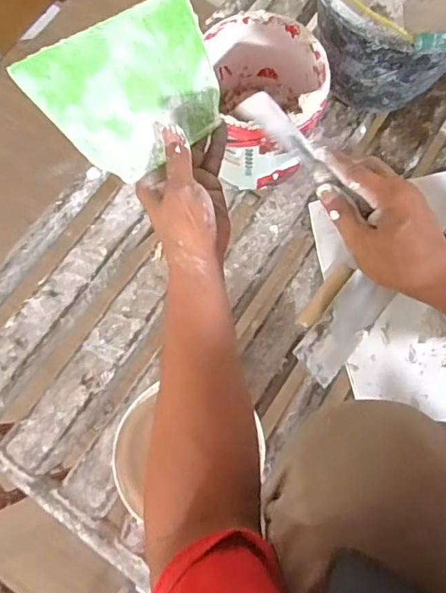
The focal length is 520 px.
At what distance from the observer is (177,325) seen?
1.498 ft

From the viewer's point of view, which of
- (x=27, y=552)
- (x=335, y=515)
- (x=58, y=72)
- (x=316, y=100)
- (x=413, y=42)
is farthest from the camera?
(x=27, y=552)

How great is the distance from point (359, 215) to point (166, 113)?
19.5 cm

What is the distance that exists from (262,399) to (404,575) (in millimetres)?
402

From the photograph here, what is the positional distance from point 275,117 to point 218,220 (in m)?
0.108

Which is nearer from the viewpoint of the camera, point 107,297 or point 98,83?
point 98,83

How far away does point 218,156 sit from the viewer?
0.497 m

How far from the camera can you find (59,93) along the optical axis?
410 mm

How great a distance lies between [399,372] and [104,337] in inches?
15.94

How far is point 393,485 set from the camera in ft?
1.115

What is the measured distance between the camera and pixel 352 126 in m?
0.791

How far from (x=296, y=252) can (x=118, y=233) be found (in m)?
0.263

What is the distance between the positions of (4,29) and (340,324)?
2.408 metres

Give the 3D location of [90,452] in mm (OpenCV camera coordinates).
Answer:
(-167, 195, 721)

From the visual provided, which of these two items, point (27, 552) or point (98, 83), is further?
point (27, 552)

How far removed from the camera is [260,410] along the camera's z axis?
71.9 centimetres

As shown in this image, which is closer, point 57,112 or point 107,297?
point 57,112

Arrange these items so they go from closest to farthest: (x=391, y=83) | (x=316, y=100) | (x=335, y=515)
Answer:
1. (x=335, y=515)
2. (x=316, y=100)
3. (x=391, y=83)

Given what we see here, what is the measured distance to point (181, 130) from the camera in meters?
0.452

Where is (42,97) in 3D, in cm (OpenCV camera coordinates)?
(-14.2, -15.8, 40.5)

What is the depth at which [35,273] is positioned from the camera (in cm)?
78.4

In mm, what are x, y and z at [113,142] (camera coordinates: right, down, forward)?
(-94, -133, 440)

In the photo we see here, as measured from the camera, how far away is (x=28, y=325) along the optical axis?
74.7cm
